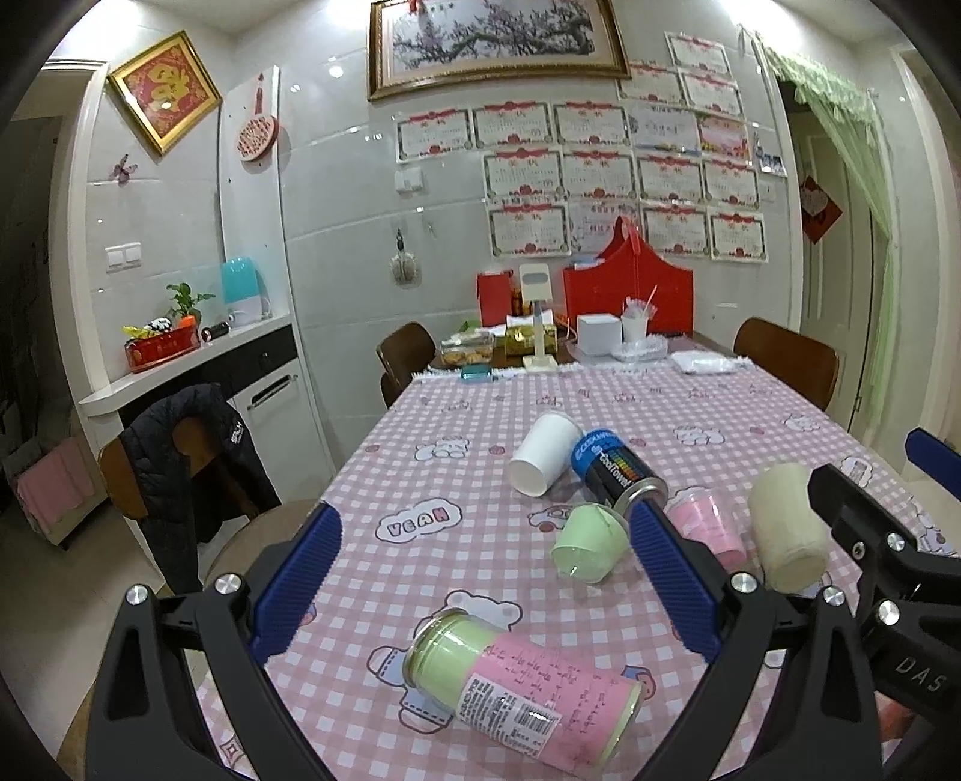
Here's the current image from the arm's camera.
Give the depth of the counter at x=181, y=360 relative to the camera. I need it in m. 0.780 m
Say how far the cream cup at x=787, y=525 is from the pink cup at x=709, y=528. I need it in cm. 7.3 cm
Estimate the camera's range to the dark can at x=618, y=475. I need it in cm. 32.5 cm
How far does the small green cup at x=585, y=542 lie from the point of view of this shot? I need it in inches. 10.5 in
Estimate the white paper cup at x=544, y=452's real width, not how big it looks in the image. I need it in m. 0.059 m
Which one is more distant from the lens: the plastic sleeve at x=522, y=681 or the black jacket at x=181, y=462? the black jacket
